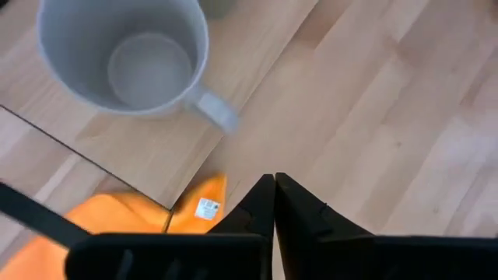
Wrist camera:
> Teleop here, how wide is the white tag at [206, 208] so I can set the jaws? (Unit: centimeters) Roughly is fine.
2
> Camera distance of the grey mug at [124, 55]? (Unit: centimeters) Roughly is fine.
25
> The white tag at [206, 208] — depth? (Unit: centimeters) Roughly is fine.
28
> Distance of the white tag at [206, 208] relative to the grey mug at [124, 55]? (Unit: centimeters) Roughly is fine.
18
